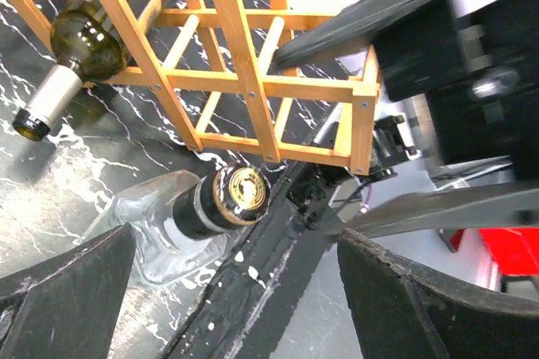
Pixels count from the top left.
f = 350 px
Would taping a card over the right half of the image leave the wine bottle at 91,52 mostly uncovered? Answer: yes
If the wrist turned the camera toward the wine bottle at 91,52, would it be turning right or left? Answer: left
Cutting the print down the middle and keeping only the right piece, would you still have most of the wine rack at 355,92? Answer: yes
